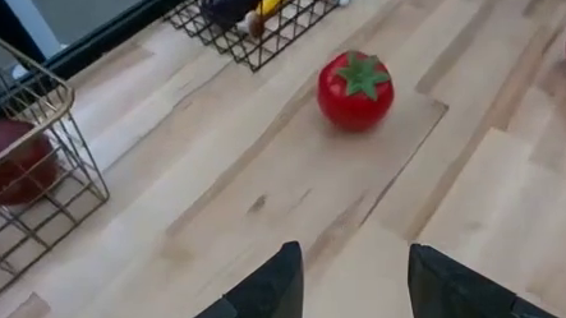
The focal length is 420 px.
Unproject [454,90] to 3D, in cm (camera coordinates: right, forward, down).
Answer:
(17.8, 42.1, -7.1)

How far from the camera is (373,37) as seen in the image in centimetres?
48.3

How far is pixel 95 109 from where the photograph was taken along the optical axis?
1.475 ft

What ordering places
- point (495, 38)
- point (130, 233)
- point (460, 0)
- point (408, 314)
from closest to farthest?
point (408, 314) < point (130, 233) < point (495, 38) < point (460, 0)

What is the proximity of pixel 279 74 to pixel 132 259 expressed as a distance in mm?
239

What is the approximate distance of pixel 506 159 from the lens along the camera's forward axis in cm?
36.4

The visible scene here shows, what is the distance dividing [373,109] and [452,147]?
0.09 meters

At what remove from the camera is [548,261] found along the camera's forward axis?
0.991 ft

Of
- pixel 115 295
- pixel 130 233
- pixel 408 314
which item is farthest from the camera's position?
pixel 130 233

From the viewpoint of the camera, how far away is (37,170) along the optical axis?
1.180 ft

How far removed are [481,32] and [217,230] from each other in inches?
14.67

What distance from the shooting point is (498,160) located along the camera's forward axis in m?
0.36

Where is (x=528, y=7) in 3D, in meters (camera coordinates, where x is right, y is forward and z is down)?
(0.301, 0.494, -0.187)

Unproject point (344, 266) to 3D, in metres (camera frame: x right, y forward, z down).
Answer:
(0.049, 0.318, 0.085)

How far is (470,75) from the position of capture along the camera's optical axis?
432mm

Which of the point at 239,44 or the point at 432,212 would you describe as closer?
the point at 432,212

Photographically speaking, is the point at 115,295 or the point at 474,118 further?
the point at 474,118

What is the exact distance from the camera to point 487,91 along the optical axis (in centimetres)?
41.7

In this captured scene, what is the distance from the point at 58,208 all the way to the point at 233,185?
0.15 metres

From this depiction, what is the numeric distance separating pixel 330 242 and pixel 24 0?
1736 mm

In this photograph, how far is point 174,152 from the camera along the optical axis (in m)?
0.40

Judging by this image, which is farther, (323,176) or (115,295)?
(323,176)

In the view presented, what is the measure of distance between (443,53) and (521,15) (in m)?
0.12
